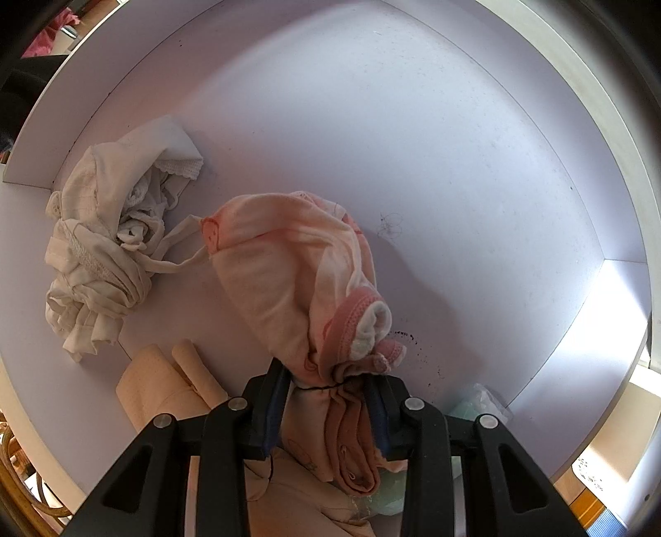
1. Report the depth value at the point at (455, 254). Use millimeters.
Approximately 137 mm.
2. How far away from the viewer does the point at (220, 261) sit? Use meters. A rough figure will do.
The depth is 0.10 m.
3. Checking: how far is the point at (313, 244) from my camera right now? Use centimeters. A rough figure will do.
11 cm.
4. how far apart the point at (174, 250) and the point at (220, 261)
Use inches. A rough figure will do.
About 3 in, straight-line.
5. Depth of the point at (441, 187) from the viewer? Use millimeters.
About 135 mm.
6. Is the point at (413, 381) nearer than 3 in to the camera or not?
no
